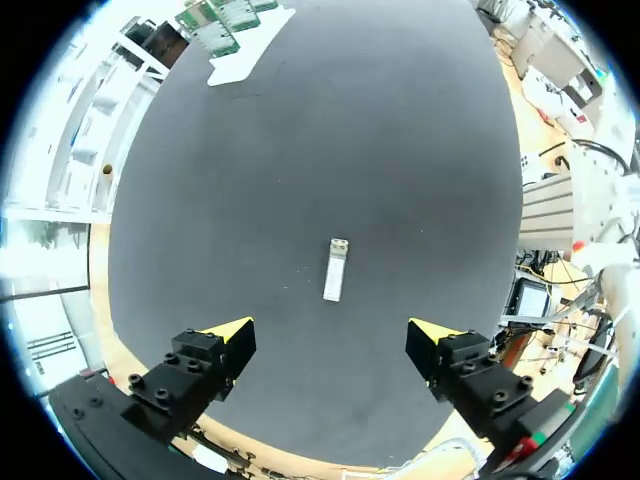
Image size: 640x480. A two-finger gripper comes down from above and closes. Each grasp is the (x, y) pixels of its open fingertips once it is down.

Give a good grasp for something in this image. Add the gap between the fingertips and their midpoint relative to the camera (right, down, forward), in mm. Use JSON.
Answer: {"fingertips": [[316, 266], [355, 273]], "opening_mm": 37, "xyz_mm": [6, 23, 192]}

